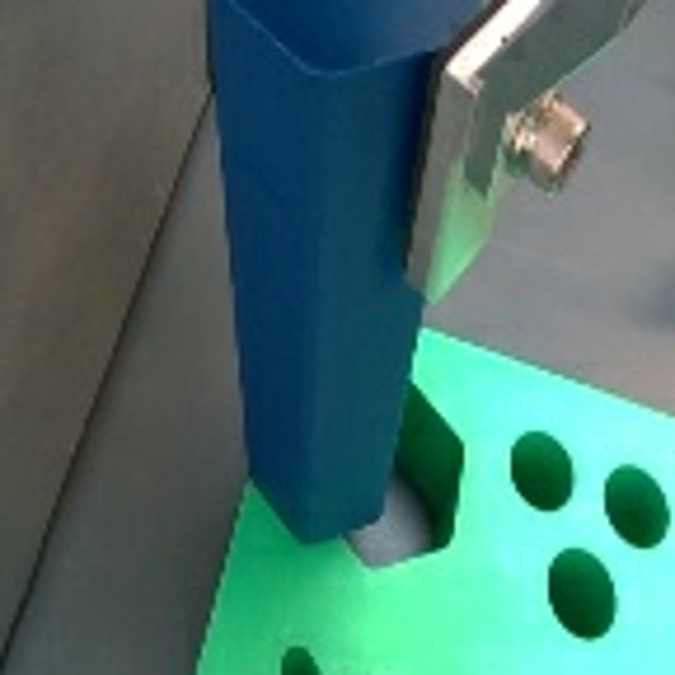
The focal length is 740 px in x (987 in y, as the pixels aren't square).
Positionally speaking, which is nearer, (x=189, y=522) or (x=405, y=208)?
(x=405, y=208)

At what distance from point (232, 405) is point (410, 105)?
203 mm

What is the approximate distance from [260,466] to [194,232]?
140mm

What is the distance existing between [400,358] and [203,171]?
0.205 m

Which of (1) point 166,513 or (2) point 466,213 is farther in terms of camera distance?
(1) point 166,513

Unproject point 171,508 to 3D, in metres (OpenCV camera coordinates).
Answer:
(-0.066, 0.050, 0.288)

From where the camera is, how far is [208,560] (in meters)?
0.281

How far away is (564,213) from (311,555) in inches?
7.80

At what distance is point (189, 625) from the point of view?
0.892ft

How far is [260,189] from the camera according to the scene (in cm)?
13.7

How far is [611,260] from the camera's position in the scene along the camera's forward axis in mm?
352

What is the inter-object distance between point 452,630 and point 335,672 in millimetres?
37

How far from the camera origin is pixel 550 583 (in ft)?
0.836

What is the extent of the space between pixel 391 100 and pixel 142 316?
8.90 inches

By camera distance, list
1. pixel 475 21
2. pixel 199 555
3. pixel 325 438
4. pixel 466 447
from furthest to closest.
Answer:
pixel 199 555, pixel 466 447, pixel 325 438, pixel 475 21

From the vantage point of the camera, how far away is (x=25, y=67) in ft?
0.910

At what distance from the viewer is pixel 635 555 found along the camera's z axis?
0.244 metres

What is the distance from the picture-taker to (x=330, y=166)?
4.69 inches

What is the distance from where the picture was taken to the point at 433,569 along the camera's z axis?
0.775 feet

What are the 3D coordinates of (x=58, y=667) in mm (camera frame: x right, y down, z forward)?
(-101, 90, 262)

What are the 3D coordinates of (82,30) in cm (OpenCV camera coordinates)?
(-10.9, -9.8, 30.1)

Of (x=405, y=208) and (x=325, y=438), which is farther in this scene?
(x=325, y=438)

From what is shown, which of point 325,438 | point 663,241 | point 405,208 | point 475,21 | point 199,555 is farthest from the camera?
point 663,241
